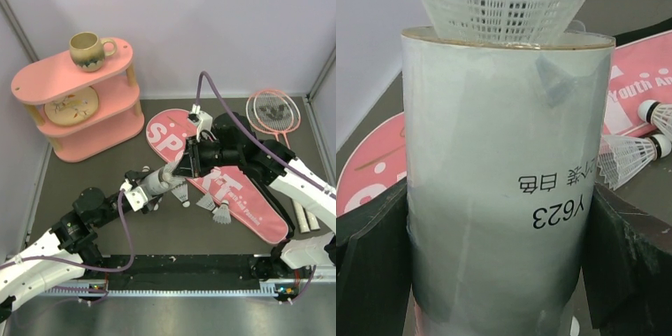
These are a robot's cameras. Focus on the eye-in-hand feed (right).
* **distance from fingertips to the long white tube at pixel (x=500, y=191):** 0.07 metres
